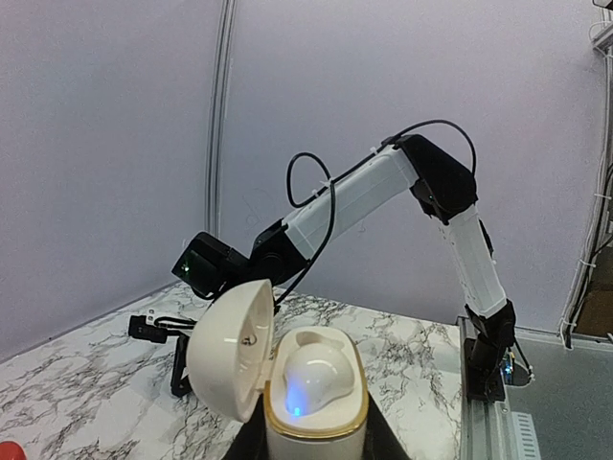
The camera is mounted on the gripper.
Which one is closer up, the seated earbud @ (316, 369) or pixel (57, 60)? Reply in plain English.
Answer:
Pretty sure it's the seated earbud @ (316, 369).
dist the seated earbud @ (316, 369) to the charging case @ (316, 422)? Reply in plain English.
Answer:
Looks like 12 mm.
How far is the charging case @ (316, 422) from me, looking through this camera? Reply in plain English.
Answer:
54 mm or so.
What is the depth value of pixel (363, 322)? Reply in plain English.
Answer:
690 mm.
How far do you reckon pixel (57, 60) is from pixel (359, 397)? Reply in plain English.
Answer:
697 mm
